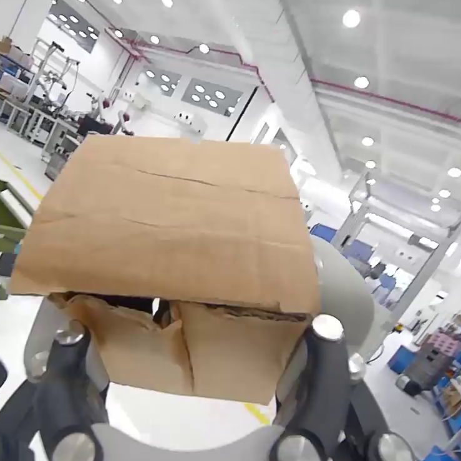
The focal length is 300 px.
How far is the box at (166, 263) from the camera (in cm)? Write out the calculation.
Actual size ≈ 8.1 cm
Edge pixels: (21, 248), (317, 280)
Size in the image = √((317 − 21)² + (280 − 248)²) = 298 px
Distance from the camera = focal length × actual size ÷ size in the image = 300 × 8.1 ÷ 298 = 8.2 cm
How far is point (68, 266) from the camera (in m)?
0.079
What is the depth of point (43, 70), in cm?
511.2
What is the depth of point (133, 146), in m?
0.114
